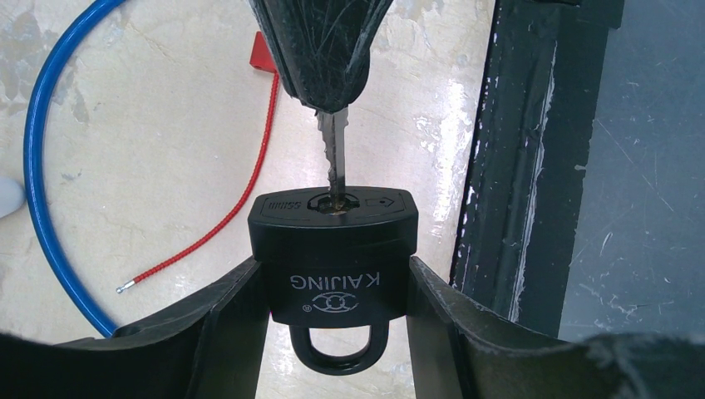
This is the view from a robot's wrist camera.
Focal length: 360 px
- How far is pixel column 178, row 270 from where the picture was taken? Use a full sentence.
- Along the camera's viewing axis, pixel column 178, row 270 is 33.0 centimetres out.
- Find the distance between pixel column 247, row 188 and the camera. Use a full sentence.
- The range from the camera to pixel column 247, row 188 is 33.4 centimetres.
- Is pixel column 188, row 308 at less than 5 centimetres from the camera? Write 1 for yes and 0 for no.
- 0
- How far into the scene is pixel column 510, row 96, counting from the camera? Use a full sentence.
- Relative to the camera, pixel column 510, row 96 sits at a depth of 34.9 centimetres.
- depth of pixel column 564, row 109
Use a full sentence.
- The distance from the camera to pixel column 564, row 109 is 34.8 centimetres.
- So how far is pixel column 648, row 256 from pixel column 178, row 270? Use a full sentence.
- Taking depth into account, pixel column 648, row 256 and pixel column 178, row 270 are 45.4 centimetres apart.
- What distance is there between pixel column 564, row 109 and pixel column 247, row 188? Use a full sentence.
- Pixel column 247, row 188 lies at a distance from pixel column 564, row 109 of about 31.7 centimetres.
